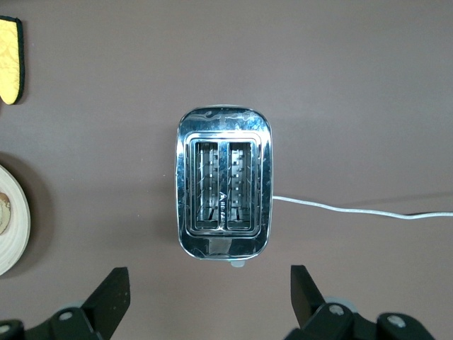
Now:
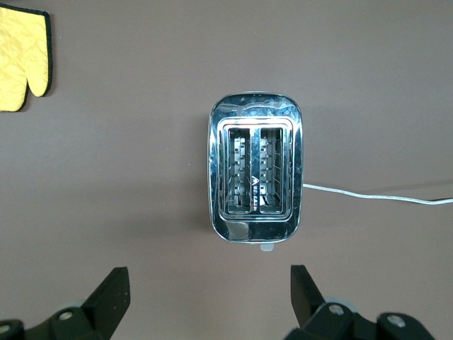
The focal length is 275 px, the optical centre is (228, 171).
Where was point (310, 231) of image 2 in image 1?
[286, 244]
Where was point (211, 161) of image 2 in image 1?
[177, 175]
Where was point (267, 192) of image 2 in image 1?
[240, 205]
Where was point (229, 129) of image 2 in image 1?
[197, 143]
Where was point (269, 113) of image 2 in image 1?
[237, 127]
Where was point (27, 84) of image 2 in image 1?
out of view
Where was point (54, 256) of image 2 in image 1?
[23, 268]
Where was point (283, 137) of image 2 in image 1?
[251, 152]
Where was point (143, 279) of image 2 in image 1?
hidden
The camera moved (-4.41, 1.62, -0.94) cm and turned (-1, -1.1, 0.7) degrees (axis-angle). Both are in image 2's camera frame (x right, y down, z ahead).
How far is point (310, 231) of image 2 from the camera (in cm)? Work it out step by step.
Match in image 1: (286, 244)
Lens distortion: small
Without the rotation = (286, 244) rotated by (1, 1.1, -0.7) degrees = (292, 238)
Disparity in x = 292 − 310 = -18 px
Pixels from centre = 292 − 228 = 64 px
Depth = (focal length × move right − pixels from centre × move ahead) / disparity = (275 × (-4.41) − 64 × (-0.94)) / (-18) = (-1212.75 − (-60.16)) / (-18) = -1152.59 / (-18) = 64.0 cm
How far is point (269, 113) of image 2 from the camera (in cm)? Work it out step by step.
Match in image 1: (237, 127)
Lens distortion: small
Without the rotation = (237, 127) rotated by (1, 1.1, -0.7) degrees = (242, 122)
Disparity in x = 242 − 269 = -27 px
Pixels from centre = 242 − 228 = 14 px
Depth = (focal length × move right − pixels from centre × move ahead) / disparity = (275 × (-4.41) − 14 × (-0.94)) / (-27) = (-1212.75 − (-13.16)) / (-27) = -1199.59 / (-27) = 44.4 cm
